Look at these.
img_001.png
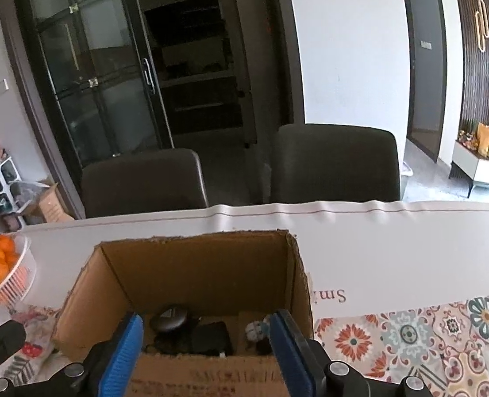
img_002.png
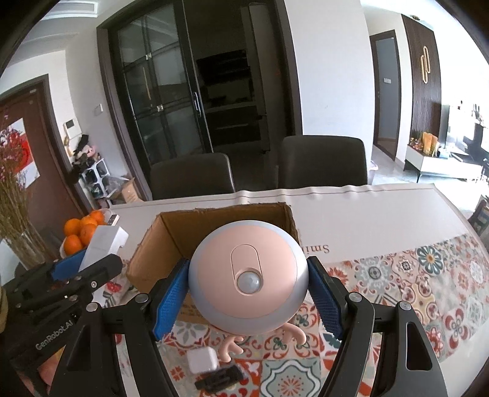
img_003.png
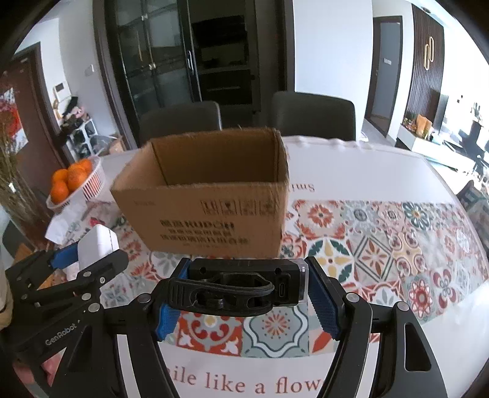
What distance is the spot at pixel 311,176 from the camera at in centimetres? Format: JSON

{"estimate_cm": 42.5}

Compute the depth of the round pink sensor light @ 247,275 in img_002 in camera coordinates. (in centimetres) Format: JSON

{"estimate_cm": 9.2}

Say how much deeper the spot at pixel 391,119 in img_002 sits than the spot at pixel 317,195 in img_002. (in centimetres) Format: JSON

{"estimate_cm": 164.5}

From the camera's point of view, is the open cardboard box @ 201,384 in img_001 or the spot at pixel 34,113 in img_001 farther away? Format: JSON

{"estimate": "spot at pixel 34,113 in img_001"}

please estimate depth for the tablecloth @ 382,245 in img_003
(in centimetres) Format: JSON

{"estimate_cm": 28.3}

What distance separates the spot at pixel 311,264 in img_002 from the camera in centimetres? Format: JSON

{"estimate_cm": 10.1}

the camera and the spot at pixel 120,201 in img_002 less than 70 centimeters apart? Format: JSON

{"estimate": false}

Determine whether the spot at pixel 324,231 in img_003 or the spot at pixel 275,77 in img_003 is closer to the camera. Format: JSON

{"estimate": "spot at pixel 324,231 in img_003"}

